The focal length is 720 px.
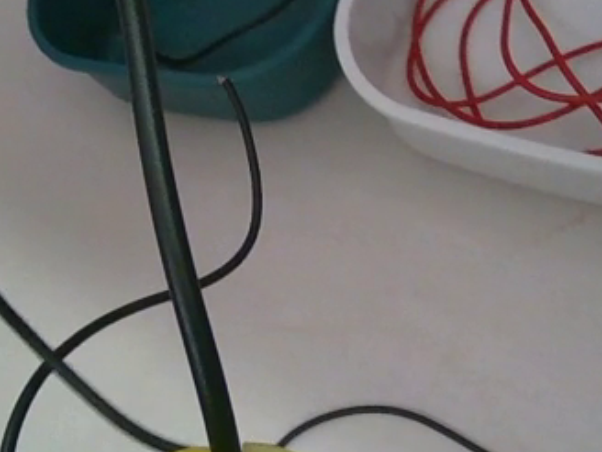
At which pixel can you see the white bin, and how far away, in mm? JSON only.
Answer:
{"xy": [595, 166], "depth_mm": 254}

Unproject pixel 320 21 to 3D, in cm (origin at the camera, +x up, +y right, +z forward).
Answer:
(8.4, 0.7, 29.9)

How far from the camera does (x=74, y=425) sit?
340 millimetres

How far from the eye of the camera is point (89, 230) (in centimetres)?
37.4

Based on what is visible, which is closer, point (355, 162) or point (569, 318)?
point (569, 318)

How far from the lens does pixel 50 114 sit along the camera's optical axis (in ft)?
1.336

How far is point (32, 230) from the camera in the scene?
0.385m

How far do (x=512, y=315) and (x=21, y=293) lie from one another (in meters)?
0.246

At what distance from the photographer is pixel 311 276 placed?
1.094 ft

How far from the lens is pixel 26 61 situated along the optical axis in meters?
0.427

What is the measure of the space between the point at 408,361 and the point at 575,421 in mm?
66

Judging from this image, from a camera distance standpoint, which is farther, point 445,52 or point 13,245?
point 13,245

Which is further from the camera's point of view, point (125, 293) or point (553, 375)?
point (125, 293)

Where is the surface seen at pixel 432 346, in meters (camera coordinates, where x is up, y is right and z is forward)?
(-0.050, 0.054, 0.309)

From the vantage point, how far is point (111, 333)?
0.351 m

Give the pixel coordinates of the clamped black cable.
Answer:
(158, 138)

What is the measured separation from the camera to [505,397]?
29.5cm

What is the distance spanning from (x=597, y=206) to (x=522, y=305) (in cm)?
5.2

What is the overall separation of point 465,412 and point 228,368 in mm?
104
